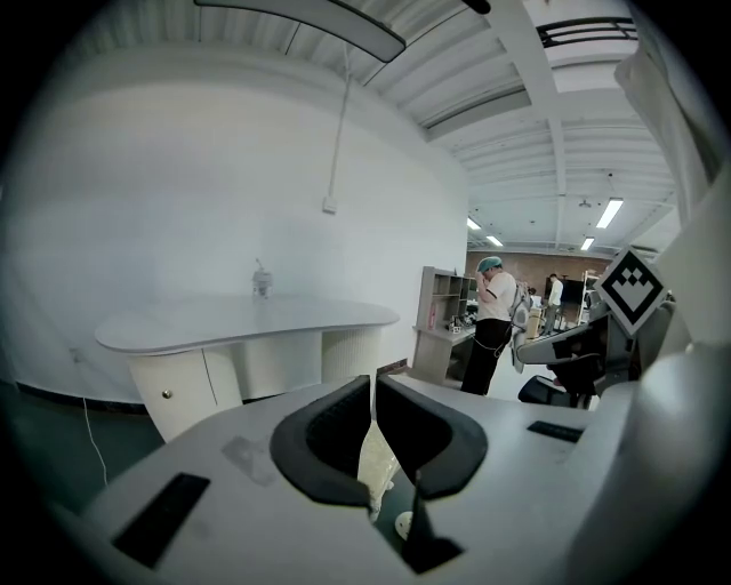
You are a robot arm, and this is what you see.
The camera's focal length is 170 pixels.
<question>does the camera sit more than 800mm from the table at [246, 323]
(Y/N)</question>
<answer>N.</answer>
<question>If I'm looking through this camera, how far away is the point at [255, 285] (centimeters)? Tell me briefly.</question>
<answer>The distance from the camera to the point at [255, 285] is 67.5cm.</answer>
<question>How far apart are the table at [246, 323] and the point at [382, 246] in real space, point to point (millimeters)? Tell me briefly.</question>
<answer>The table at [246, 323] and the point at [382, 246] are 1042mm apart.</answer>
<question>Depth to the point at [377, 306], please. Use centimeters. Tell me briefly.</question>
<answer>In this image, the depth of the point at [377, 306] is roughly 90.9cm.</answer>
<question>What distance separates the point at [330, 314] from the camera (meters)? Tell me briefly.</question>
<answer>The point at [330, 314] sits 0.669m from the camera.</answer>
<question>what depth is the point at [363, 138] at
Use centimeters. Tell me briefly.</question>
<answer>The distance from the camera to the point at [363, 138] is 103.7cm.</answer>
